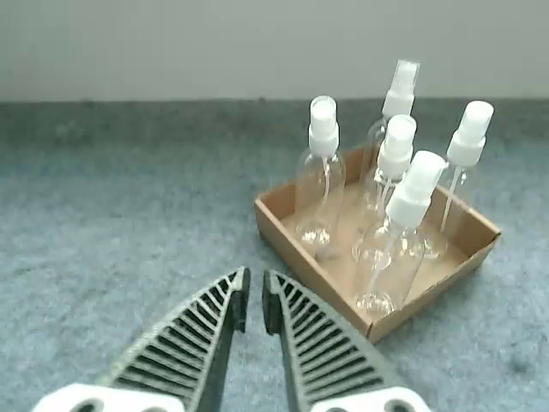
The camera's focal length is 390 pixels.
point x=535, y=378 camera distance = 278 mm
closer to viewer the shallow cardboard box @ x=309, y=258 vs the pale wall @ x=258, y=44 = the shallow cardboard box
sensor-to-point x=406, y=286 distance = 277 mm
